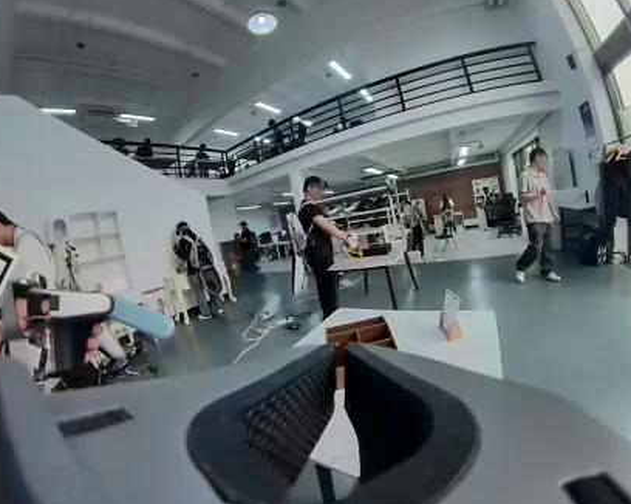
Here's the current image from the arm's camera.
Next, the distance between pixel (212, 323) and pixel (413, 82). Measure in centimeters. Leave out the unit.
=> 532.6
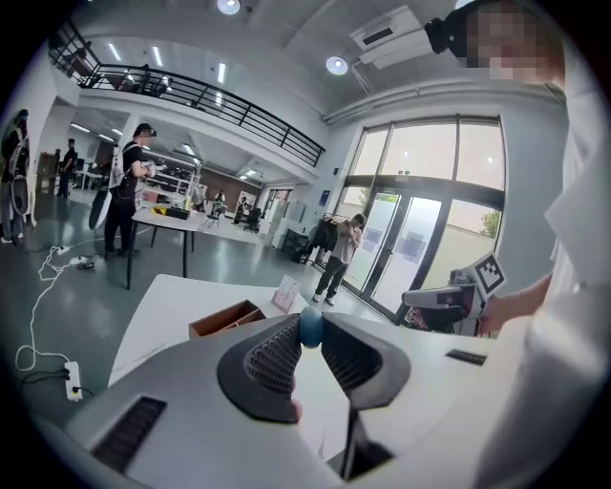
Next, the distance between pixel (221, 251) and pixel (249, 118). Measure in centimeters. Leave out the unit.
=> 347.2
